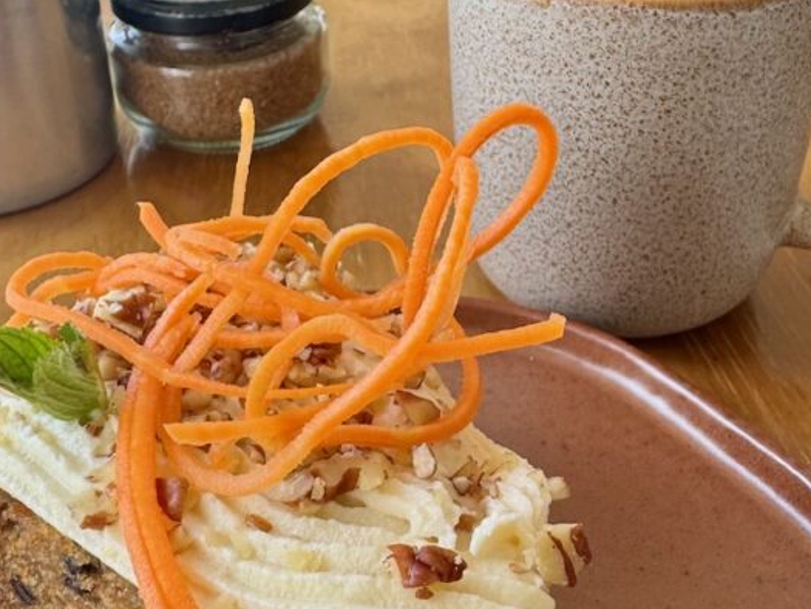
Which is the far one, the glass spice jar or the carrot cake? The glass spice jar.
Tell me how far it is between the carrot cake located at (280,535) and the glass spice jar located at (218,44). 0.189 metres.
